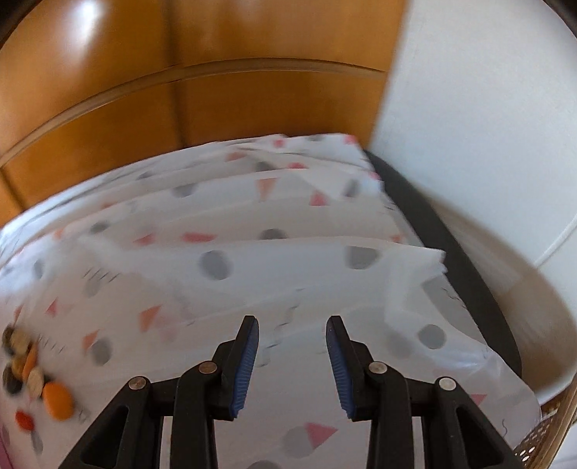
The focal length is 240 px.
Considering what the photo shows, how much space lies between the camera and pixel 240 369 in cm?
7.7

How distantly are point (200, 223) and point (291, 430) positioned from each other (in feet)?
0.807

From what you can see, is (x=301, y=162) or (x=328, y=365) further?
(x=301, y=162)

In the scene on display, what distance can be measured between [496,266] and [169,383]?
1.403ft

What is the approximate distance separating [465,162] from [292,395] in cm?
40.8

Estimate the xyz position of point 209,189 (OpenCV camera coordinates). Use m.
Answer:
(-0.099, -0.058, 0.288)

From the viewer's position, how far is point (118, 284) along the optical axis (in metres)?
0.225

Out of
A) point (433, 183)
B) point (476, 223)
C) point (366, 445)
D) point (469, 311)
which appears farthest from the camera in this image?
point (433, 183)

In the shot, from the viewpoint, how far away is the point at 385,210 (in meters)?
0.336

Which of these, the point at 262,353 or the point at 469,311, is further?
the point at 469,311

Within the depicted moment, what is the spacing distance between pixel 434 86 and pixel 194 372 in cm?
48.9

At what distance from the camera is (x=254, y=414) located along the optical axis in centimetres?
15.7

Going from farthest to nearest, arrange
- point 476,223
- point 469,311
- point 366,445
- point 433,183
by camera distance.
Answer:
point 433,183 → point 476,223 → point 469,311 → point 366,445

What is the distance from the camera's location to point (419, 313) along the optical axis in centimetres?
19.6

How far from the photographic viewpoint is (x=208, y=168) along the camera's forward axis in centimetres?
35.4

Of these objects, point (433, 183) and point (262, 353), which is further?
point (433, 183)

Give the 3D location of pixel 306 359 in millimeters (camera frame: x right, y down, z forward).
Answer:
(16, 112, 194)

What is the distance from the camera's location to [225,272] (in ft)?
0.727

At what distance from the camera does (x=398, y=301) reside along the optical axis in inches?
7.95

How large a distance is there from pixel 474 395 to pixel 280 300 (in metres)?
0.246

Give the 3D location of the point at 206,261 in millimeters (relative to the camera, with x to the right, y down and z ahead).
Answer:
(-79, 25, 220)

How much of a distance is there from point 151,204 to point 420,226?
0.382 metres

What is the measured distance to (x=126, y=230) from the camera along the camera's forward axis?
25.6 centimetres
